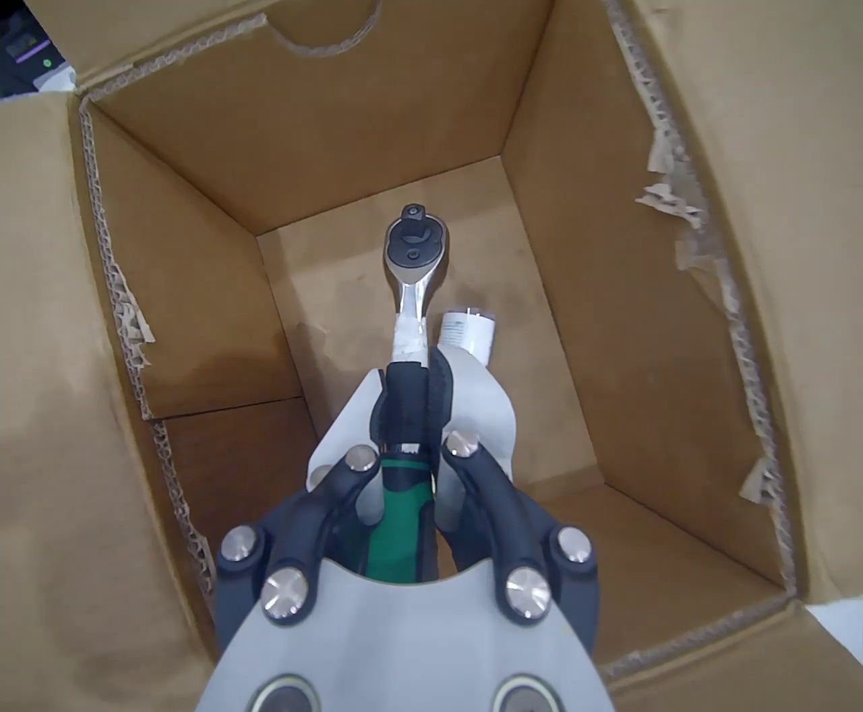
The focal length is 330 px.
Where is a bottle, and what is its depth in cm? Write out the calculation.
Location: (466, 333)
Endpoints: (440, 329), (493, 339)
Size in pixels = sqrt((493 - 440)^2 + (339 - 329)^2) = 54 px
True size ≈ 3.8 cm
Distance = focal length * true size / size in pixels = 330 * 3.8 / 54 = 23.2 cm
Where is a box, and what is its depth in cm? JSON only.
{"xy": [376, 122], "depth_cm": 18.8}
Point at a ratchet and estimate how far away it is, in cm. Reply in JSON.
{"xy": [412, 270], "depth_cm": 13.9}
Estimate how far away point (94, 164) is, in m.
0.12
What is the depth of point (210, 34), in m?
0.12
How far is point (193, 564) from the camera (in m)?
0.12
